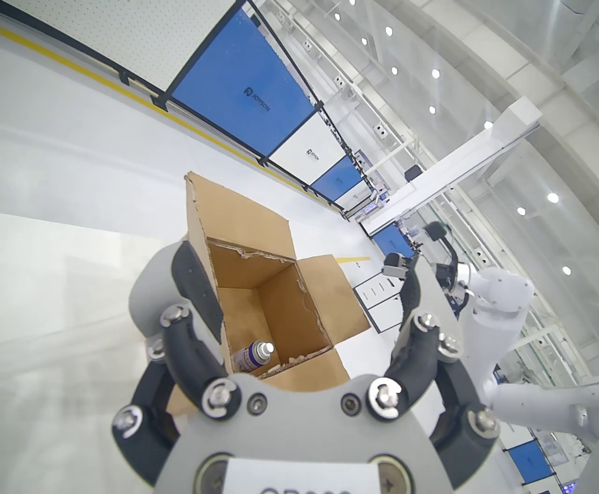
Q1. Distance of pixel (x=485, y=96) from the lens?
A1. 6.14 metres

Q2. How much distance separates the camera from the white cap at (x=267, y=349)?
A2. 0.41 metres

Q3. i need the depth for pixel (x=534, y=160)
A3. 5.86 metres

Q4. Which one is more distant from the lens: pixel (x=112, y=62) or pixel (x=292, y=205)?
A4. Pixel (x=292, y=205)

